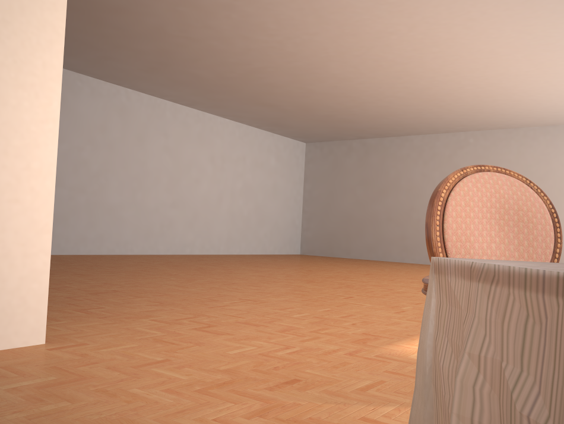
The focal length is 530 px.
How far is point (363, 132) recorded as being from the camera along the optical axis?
1661cm

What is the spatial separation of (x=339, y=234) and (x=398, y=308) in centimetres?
1258

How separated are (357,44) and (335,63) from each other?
1.08 meters

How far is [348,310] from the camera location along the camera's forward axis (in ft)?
16.7

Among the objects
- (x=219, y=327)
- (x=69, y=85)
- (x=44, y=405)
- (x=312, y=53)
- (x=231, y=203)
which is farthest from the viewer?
(x=231, y=203)

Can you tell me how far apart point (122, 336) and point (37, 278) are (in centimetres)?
66

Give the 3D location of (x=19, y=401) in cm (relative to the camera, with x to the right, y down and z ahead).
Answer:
(-102, 74, 204)

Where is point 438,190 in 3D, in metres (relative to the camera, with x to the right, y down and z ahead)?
(0.43, -0.06, 1.44)

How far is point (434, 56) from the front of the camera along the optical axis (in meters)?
9.46

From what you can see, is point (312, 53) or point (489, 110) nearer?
point (312, 53)

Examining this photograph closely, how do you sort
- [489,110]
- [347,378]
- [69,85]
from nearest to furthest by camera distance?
[347,378]
[69,85]
[489,110]

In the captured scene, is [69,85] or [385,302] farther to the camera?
[69,85]

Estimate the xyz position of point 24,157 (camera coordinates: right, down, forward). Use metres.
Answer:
(-1.42, -0.30, 2.91)

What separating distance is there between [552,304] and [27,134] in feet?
9.65

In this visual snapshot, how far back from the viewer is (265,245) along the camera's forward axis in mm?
17160

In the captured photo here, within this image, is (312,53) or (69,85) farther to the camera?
(69,85)

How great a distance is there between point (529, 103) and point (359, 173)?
6369 millimetres

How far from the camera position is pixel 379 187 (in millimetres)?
17174

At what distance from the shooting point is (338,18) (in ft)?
26.3

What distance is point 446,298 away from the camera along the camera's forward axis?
0.84m

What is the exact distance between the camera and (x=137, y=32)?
902 centimetres

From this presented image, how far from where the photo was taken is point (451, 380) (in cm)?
80

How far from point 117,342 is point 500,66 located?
9.05 meters
